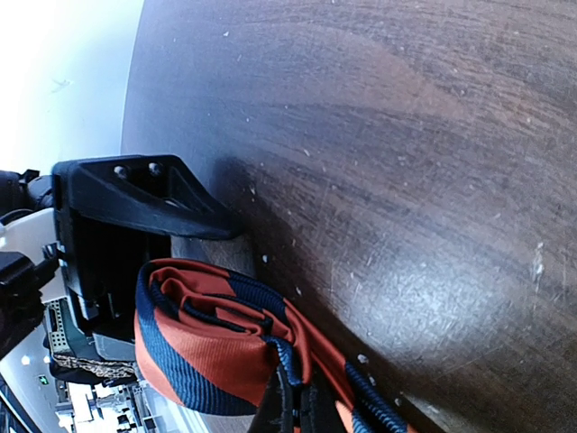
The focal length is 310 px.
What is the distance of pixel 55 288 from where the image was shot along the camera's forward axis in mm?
132

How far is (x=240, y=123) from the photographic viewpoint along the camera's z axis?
0.425ft

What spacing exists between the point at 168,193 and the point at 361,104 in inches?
4.16

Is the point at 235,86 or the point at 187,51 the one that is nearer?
the point at 235,86

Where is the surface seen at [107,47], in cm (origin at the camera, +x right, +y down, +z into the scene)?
(-37.4, -33.8, 47.5)

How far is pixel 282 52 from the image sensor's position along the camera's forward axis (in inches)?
4.02

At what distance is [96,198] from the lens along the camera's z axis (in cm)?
10.9

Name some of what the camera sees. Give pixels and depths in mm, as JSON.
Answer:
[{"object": "roll", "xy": [197, 335], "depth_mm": 86}]

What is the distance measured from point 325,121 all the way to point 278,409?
0.080 meters

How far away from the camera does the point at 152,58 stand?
0.991 ft

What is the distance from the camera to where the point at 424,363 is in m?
0.064

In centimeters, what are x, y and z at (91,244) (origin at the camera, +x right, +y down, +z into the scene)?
(-9.9, 1.4, 12.7)

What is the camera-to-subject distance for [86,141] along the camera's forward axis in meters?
0.547

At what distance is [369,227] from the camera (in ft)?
0.253

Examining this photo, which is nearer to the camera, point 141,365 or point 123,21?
point 141,365

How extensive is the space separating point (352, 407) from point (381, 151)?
0.071 metres

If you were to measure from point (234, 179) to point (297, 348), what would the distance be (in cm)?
7.9

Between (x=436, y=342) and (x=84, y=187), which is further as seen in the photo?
(x=84, y=187)
